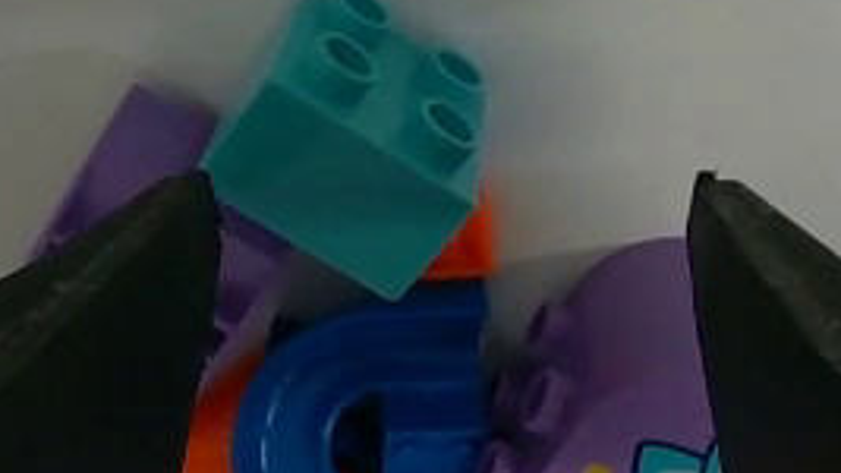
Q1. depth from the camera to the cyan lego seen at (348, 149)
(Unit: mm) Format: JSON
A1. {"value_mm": 154}

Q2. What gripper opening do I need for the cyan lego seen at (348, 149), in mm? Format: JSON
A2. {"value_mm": 31}

